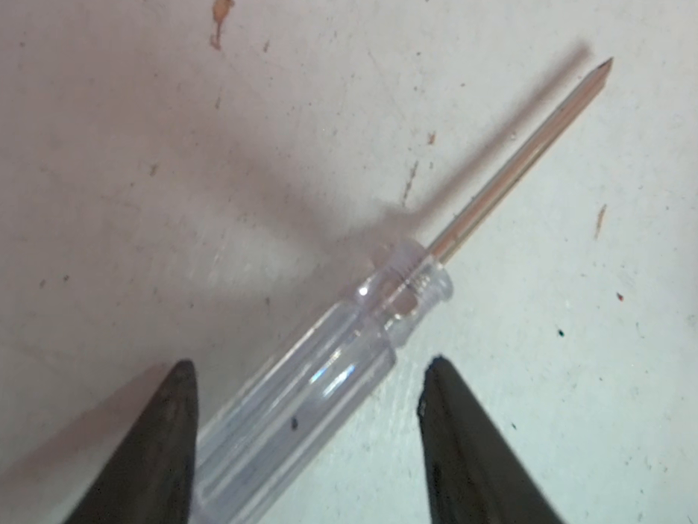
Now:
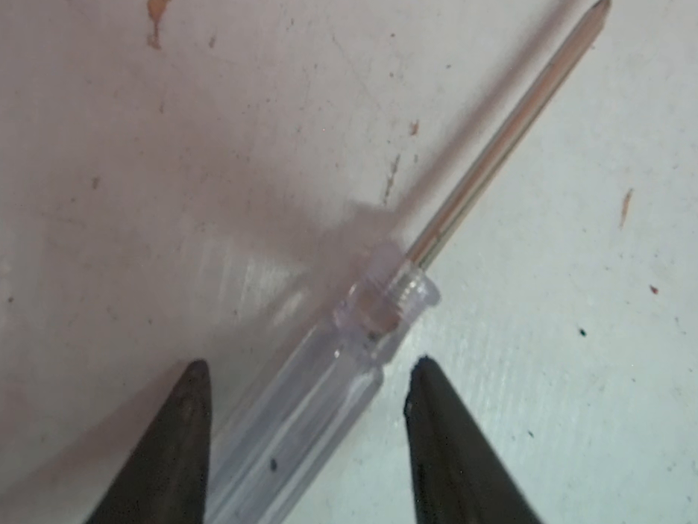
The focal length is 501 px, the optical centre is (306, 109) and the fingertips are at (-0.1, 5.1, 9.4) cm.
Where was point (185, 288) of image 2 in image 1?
[224, 274]
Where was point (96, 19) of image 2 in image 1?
[166, 18]
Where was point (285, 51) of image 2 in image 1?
[327, 60]
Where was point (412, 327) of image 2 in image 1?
[424, 318]
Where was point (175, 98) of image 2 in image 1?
[230, 95]
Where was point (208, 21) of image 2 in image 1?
[264, 27]
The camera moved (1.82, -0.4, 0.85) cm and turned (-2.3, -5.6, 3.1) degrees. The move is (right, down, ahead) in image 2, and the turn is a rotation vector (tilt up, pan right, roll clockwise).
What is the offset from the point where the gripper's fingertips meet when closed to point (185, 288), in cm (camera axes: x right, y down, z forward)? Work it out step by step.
Same point in image 1: (224, 274)
Lens distortion: small
With the camera's turn undone = (224, 274) rotated by (2.3, 5.6, -3.1) degrees = (283, 253)
Disparity in x = 283 - 185 = 98 px
Pixels from centre = 283 - 306 = -23 px
Depth = (focal length * move right - pixels from centre * move ahead) / disparity = (501 * 1.82 - (-23) * 0.85) / 98 = (911.82 - (-19.55)) / 98 = 931.37 / 98 = 9.5 cm
Right of the camera ~ -2.3 cm
Down from the camera ~ 3.2 cm
From the fingertips = (right, down, depth) - fingertips = (-2.3, 3.2, 9.5) - (-0.1, 5.1, 9.4) = (-2.2, -1.9, 0.1) cm
If I closed now, would that point be between the fingertips? maybe
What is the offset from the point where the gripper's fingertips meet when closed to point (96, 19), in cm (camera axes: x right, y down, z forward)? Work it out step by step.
Same point in image 1: (166, 18)
Lens distortion: small
With the camera's turn undone = (166, 18) rotated by (2.3, 5.6, -3.1) degrees = (212, 6)
Disparity in x = 212 - 96 = 116 px
Pixels from centre = 212 - 306 = -94 px
Depth = (focal length * move right - pixels from centre * move ahead) / disparity = (501 * 1.82 - (-94) * 0.85) / 116 = (911.82 - (-79.9)) / 116 = 991.72 / 116 = 8.5 cm
Right of the camera = (x - centre x) * depth / focal length = (96 - 306) * 8.5 / 501 = -3.6 cm
Down from the camera = (y - centre y) * depth / focal length = (19 - 109) * 8.5 / 501 = -1.5 cm
From the fingertips = (right, down, depth) - fingertips = (-3.6, -1.5, 8.5) - (-0.1, 5.1, 9.4) = (-3.5, -6.6, -0.9) cm
If I closed now, would that point be between the fingertips? no
